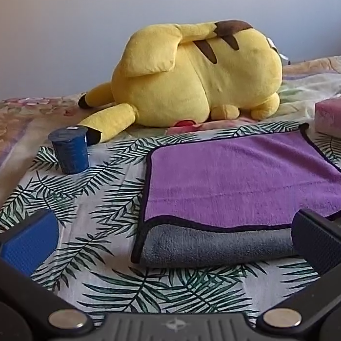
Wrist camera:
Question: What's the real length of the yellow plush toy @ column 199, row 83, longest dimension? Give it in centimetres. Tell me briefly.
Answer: Maybe 38.8 cm.

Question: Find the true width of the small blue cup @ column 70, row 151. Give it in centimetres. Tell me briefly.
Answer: I'd put it at 5.6 cm.

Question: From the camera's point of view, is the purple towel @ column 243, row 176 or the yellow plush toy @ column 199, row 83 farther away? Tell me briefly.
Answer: It would be the yellow plush toy.

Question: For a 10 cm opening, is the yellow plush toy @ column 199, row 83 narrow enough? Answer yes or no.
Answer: no

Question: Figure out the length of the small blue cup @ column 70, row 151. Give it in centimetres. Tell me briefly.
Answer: around 8.0 cm

